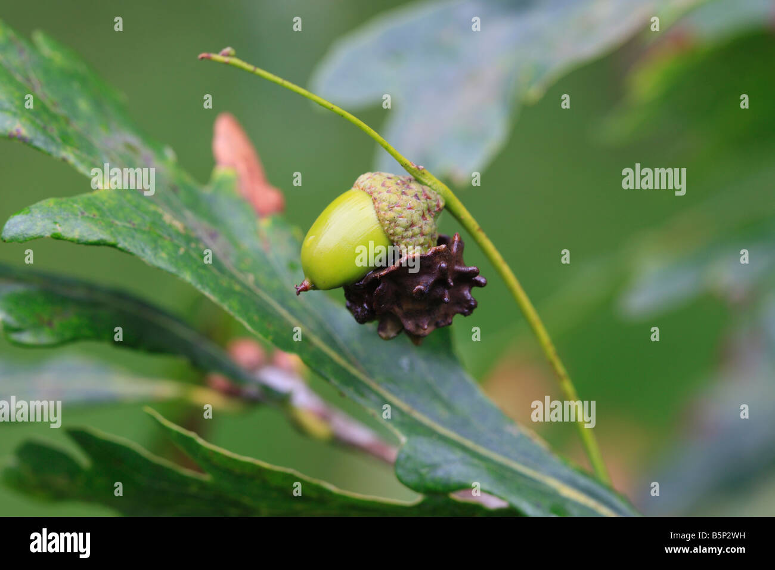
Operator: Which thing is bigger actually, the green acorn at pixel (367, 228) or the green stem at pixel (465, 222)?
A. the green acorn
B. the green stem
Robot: B.
